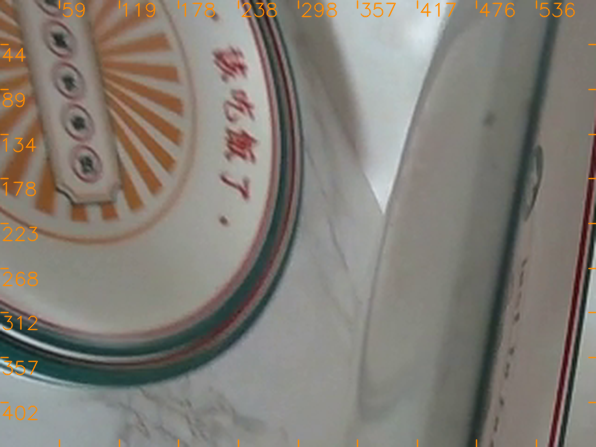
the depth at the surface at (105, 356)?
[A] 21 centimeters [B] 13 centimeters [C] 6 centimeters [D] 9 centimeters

A

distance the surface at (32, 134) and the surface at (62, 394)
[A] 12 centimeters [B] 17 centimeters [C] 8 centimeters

C

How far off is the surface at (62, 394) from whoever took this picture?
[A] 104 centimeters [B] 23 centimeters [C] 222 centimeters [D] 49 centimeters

B

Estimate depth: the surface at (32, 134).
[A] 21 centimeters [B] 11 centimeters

A

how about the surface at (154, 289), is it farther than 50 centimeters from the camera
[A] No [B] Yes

A

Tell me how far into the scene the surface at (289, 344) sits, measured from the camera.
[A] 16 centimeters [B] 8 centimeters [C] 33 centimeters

C

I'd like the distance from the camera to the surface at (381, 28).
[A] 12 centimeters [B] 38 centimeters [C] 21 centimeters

B

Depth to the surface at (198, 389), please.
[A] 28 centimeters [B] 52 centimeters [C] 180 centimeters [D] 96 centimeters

A

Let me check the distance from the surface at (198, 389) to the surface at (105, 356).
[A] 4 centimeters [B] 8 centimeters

B

